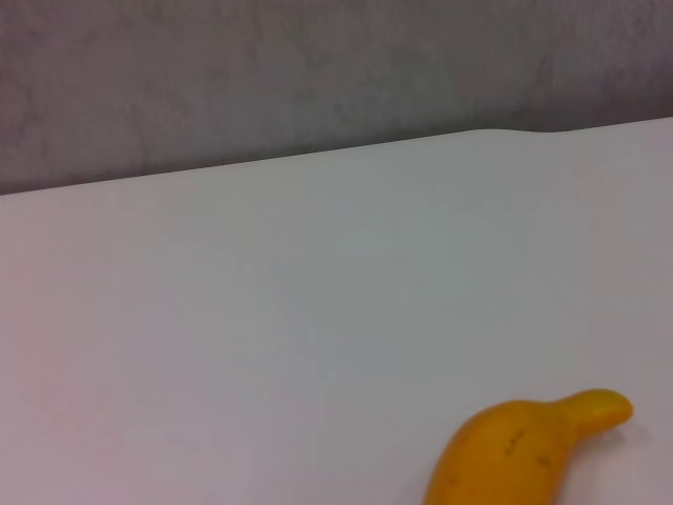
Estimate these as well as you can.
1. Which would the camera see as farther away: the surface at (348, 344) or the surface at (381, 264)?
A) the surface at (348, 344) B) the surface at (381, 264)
B)
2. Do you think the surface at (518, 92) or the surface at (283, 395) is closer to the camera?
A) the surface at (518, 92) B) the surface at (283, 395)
B)
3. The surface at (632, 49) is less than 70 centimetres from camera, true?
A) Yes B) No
A)
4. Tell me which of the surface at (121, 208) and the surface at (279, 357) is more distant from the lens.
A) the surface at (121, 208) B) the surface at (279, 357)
A)
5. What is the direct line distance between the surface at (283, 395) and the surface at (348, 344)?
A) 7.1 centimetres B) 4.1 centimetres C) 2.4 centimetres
B)
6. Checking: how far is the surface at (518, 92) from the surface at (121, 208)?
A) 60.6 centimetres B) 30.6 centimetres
B)
